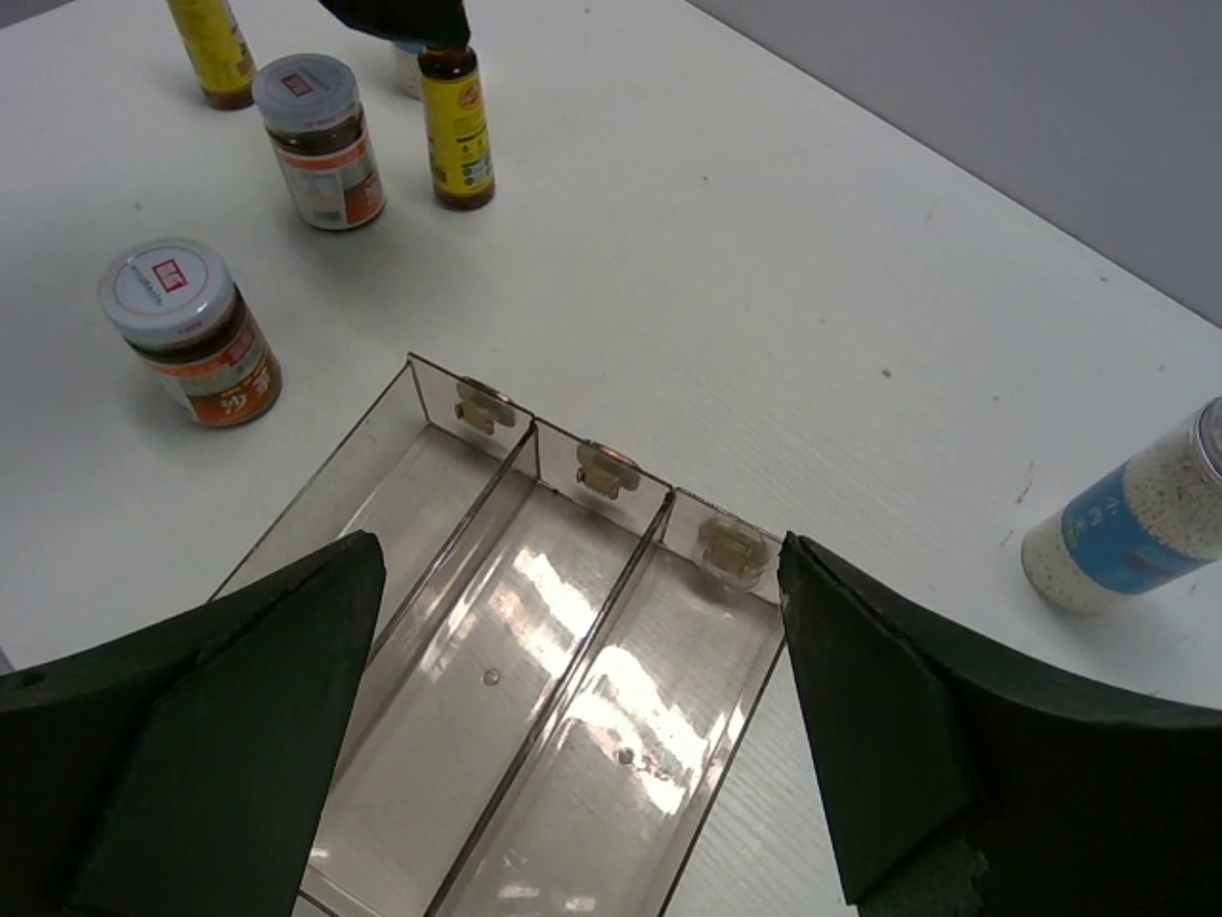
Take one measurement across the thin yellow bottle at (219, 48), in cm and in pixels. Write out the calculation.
Physical size ≈ 4.0 cm
Endpoints: (192, 59), (243, 39)
Apparent size = √((243 − 192)² + (59 − 39)²) = 55 px
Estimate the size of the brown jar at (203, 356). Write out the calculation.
Physical size ≈ 10.4 cm
Endpoints: (142, 247), (240, 422)
Apparent size = √((240 − 142)² + (422 − 247)²) = 201 px
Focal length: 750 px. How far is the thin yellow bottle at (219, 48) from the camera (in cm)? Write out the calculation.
Depth = focal length × physical size / apparent size = 750 × 4.0 / 55 = 54.5 cm
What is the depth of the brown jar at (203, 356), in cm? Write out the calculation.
Depth = focal length × physical size / apparent size = 750 × 10.4 / 201 = 38.8 cm
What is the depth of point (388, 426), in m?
0.42
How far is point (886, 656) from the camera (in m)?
0.10
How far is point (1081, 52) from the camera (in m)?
0.49
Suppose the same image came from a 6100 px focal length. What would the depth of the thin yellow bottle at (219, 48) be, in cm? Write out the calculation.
Depth = focal length × physical size / apparent size = 6100 × 4.0 / 55 = 443.6 cm
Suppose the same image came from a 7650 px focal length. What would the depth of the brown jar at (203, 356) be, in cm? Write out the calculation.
Depth = focal length × physical size / apparent size = 7650 × 10.4 / 201 = 395.8 cm
